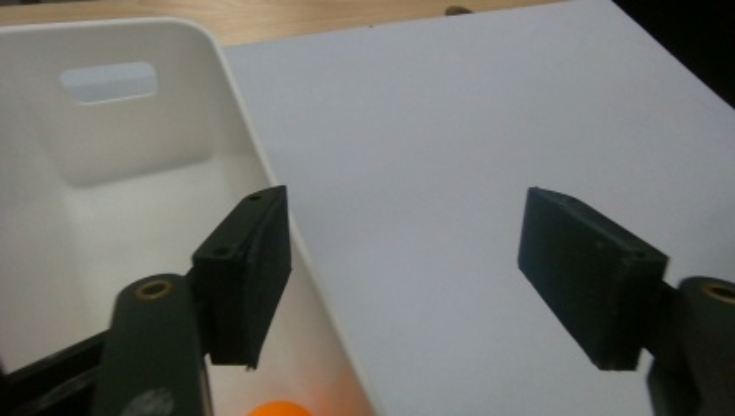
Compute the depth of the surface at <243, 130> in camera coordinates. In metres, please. 0.17
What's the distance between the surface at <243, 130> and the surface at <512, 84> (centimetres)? 31
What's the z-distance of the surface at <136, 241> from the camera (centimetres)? 22
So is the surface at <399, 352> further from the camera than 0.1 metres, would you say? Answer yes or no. yes
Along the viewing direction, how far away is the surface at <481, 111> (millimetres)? 347
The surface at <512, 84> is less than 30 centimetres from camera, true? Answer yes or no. no
